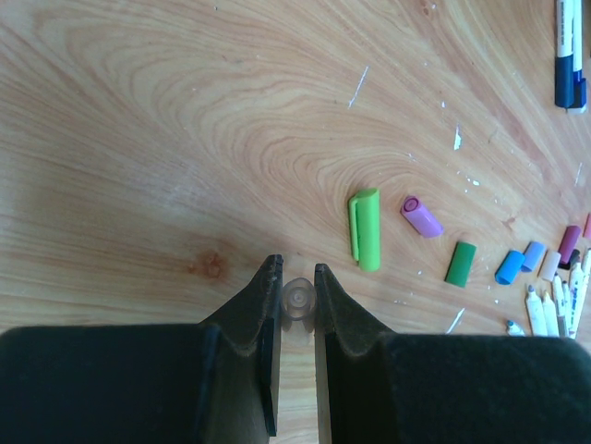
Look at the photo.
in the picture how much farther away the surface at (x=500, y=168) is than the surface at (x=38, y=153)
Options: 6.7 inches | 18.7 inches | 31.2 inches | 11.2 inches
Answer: 6.7 inches
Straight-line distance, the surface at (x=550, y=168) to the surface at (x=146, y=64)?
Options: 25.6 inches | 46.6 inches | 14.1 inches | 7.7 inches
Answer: 14.1 inches
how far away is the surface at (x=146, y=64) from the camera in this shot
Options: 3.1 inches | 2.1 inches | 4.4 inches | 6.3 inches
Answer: 4.4 inches
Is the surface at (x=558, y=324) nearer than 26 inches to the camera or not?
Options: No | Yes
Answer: Yes
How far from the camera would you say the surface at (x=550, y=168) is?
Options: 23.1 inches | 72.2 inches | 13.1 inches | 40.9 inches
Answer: 13.1 inches
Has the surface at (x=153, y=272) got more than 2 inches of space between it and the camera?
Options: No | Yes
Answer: Yes
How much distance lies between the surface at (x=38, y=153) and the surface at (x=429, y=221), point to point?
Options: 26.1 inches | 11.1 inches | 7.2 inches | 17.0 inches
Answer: 7.2 inches
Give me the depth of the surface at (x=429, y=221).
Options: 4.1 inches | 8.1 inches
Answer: 8.1 inches
